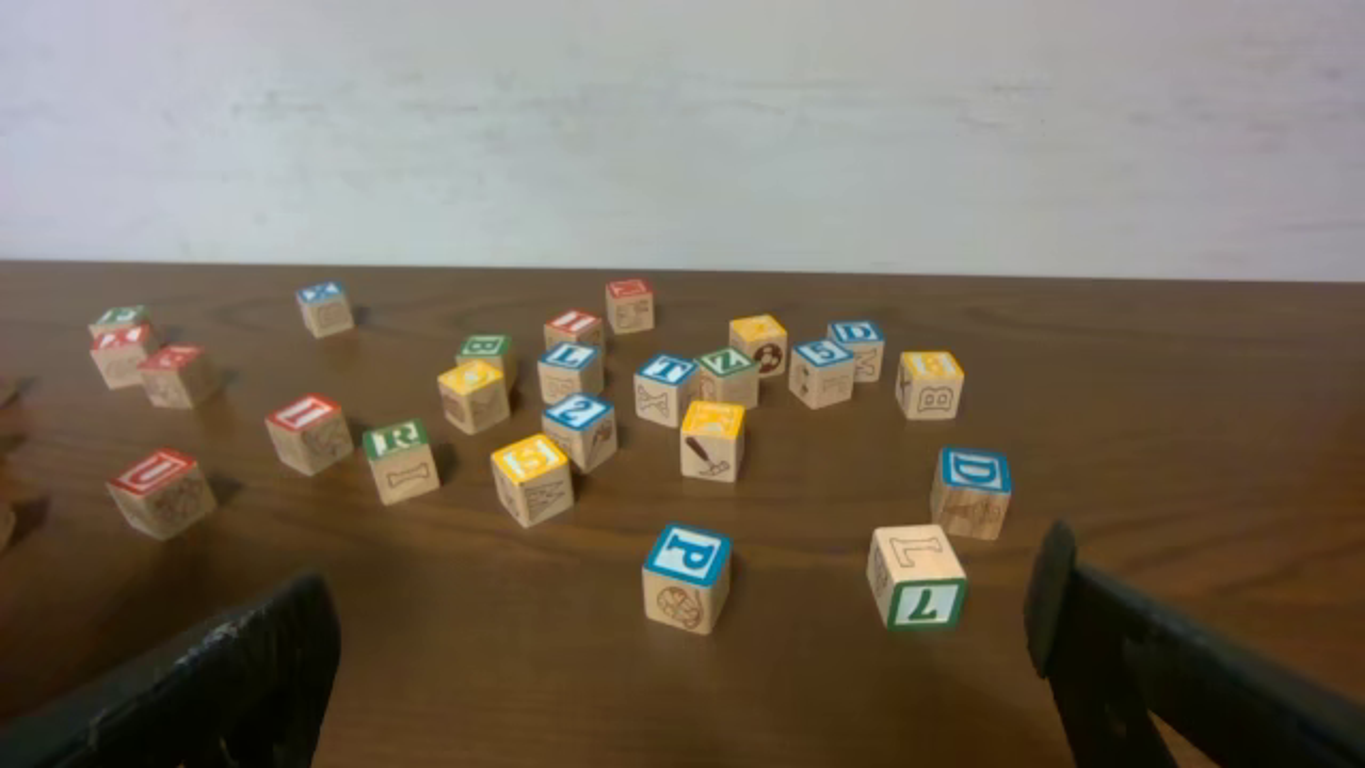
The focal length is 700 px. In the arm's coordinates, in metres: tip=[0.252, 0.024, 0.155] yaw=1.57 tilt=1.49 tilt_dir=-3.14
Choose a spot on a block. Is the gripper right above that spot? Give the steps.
Block: at (685, 572)
Going straight down, the gripper lands: below the picture
Error right in the picture ≈ -0.002 m
Error up in the picture ≈ 0.142 m
Picture right, in the arm's axes = (cos(yaw), sin(yaw)) = (cos(1.57), sin(1.57)) = (0.001, 1.000)
Picture up, in the arm's axes = (-sin(yaw), cos(yaw)) = (-1.000, 0.001)
Move = error right * picture right + error up * picture up = -0.002 * (0.001, 1.000) + 0.142 * (-1.000, 0.001) = (-0.142, -0.002) m
New position = tip + move = (0.252, 0.024) + (-0.142, -0.002) = (0.110, 0.022) m
Length of the move = sqrt((-0.142)^2 + (-0.002)^2) = 0.142 m
Lined up (within 0.02 m)? 0.142 >= 0.02, so no
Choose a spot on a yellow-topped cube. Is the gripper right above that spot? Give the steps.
Yellow-topped cube: at (713, 425)
Going straight down, the gripper lands: below the picture
Error right in the picture ≈ 0.013 m
Error up in the picture ≈ 0.244 m
Picture right, in the arm's axes = (cos(yaw), sin(yaw)) = (cos(1.57), sin(1.57)) = (0.001, 1.000)
Picture up, in the arm's axes = (-sin(yaw), cos(yaw)) = (-1.000, 0.001)
Move = error right * picture right + error up * picture up = 0.013 * (0.001, 1.000) + 0.244 * (-1.000, 0.001) = (-0.244, 0.013) m
New position = tip + move = (0.252, 0.024) + (-0.244, 0.013) = (0.008, 0.037) m
Length of the move = sqrt((-0.244)^2 + 0.013^2) = 0.244 m
Lined up (within 0.02 m)? 0.244 >= 0.02, so no
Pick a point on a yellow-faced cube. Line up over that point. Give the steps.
Yellow-faced cube: at (534, 476)
Going straight down, the gripper lands: below the picture
Error right in the picture ≈ -0.075 m
Error up in the picture ≈ 0.205 m
Picture right, in the arm's axes = (cos(yaw), sin(yaw)) = (cos(1.57), sin(1.57)) = (0.001, 1.000)
Picture up, in the arm's axes = (-sin(yaw), cos(yaw)) = (-1.000, 0.001)
Move = error right * picture right + error up * picture up = -0.075 * (0.001, 1.000) + 0.205 * (-1.000, 0.001) = (-0.205, -0.075) m
New position = tip + move = (0.252, 0.024) + (-0.205, -0.075) = (0.047, -0.051) m
Length of the move = sqrt((-0.205)^2 + (-0.075)^2) = 0.218 m
Already lined up (within 0.02 m)? 0.218 >= 0.02, so no
